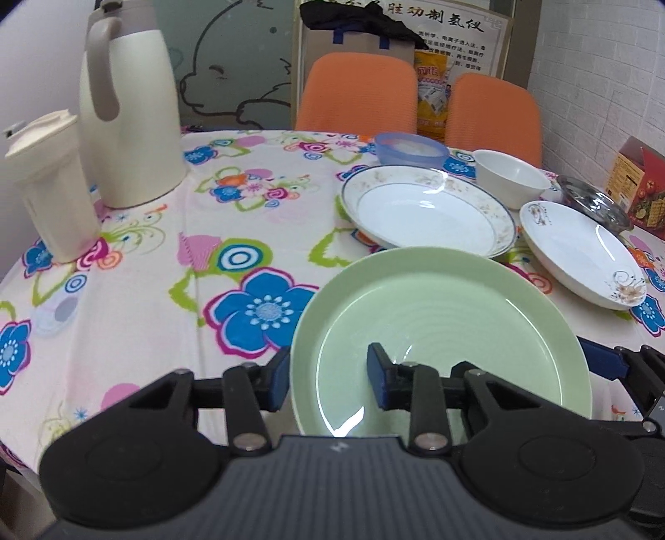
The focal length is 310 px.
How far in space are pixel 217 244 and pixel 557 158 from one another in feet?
3.920

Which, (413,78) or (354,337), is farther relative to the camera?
(413,78)

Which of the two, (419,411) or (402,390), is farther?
(402,390)

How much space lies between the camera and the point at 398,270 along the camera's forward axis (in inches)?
7.44

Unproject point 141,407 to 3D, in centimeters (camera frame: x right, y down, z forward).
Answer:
(-5.9, 3.8, 7.0)

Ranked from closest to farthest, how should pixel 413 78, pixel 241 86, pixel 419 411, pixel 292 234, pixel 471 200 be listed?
pixel 419 411 < pixel 292 234 < pixel 471 200 < pixel 413 78 < pixel 241 86

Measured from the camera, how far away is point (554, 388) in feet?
0.472

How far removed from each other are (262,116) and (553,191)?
133.3 centimetres

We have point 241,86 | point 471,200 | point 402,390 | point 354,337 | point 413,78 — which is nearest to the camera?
point 402,390

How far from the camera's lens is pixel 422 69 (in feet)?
3.353

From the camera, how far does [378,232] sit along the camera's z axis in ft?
0.888

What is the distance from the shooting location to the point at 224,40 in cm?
104.7

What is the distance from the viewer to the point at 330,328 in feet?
0.541

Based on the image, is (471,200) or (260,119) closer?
(471,200)

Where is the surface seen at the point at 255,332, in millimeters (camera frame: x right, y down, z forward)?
(-56, 36, 190)

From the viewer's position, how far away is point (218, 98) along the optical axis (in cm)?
125.1

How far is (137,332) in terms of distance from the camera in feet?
0.582

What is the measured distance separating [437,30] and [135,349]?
1.438m

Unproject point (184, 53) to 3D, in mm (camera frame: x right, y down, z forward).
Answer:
(-779, -1090, 1070)

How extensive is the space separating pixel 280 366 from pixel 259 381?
16 mm

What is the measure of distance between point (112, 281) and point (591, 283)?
0.460 metres

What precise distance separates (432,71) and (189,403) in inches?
53.28

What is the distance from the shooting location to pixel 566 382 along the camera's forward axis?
0.142 m
